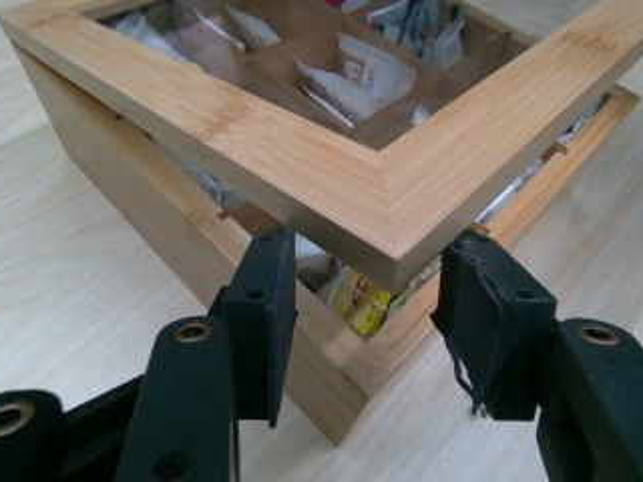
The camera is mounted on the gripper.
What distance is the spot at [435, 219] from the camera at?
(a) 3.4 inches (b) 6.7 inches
(a) 3.4 inches
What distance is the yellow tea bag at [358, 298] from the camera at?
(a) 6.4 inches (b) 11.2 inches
(a) 6.4 inches
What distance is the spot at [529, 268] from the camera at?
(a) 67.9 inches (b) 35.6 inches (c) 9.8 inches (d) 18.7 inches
(c) 9.8 inches
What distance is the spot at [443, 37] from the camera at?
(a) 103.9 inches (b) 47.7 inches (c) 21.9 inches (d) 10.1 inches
(d) 10.1 inches
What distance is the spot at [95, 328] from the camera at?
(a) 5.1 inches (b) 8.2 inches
(b) 8.2 inches
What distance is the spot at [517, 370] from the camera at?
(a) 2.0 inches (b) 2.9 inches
(b) 2.9 inches
